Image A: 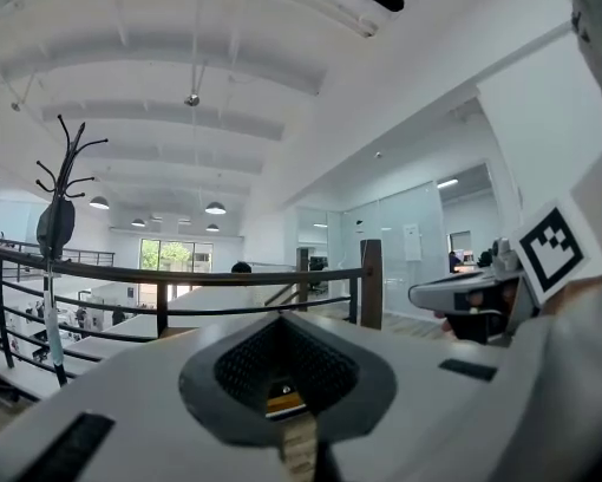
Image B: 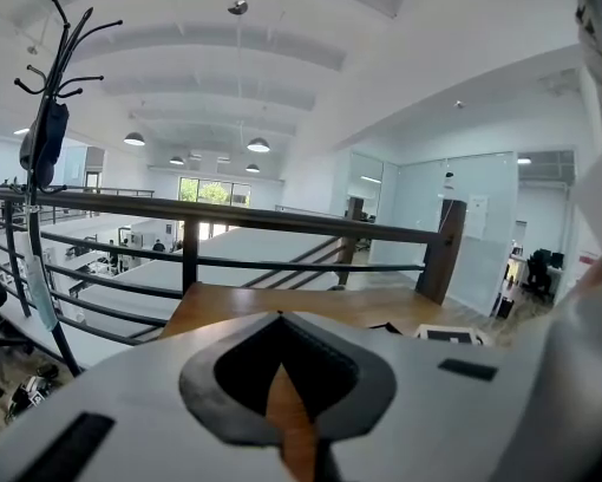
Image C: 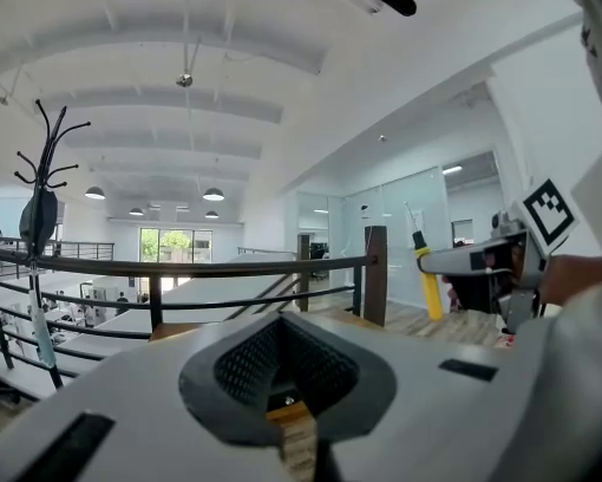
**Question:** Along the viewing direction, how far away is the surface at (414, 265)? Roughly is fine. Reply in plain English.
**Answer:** The surface at (414, 265) has a depth from the camera of 10 feet.

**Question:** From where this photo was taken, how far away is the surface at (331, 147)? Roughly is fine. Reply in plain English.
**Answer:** The scene depth at the surface at (331, 147) is 7 feet.

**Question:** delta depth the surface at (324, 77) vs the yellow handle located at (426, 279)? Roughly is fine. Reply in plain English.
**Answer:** The additional distance from the camera to the surface at (324, 77), beyond the yellow handle located at (426, 279), is 6 feet.

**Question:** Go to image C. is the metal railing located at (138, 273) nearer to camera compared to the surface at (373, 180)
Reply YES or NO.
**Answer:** YES

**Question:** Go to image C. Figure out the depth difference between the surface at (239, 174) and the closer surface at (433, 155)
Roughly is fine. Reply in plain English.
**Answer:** The surface at (239, 174) sits deeper in the scene than the surface at (433, 155), by 10 feet.

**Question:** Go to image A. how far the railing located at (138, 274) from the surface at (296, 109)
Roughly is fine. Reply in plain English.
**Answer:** The direct distance between the railing located at (138, 274) and the surface at (296, 109) works out to 12 feet.

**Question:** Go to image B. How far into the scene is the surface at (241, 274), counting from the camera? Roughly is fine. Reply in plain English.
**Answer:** The camera sees the surface at (241, 274) at a depth of 8 feet.

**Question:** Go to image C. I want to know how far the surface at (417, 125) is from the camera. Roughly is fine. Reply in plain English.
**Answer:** The camera is separated from the surface at (417, 125) by 8 feet.

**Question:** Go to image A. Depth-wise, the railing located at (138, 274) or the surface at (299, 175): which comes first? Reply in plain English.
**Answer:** From the camera's viewpoint, the closer of the railing located at (138, 274) and the surface at (299, 175) is the railing located at (138, 274).

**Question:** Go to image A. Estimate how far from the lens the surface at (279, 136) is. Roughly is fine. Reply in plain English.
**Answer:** The surface at (279, 136) lies at roughly 12 feet from the camera.

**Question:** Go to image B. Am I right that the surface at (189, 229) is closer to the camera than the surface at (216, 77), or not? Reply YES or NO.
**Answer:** YES

